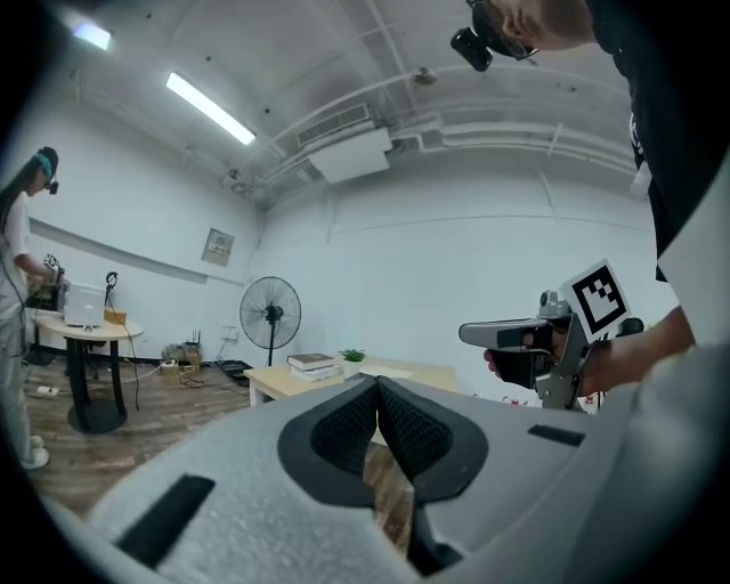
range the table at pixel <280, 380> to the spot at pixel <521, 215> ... 2.19 m
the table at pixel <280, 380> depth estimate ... 0.66 m
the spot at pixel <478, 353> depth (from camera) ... 1.20 m
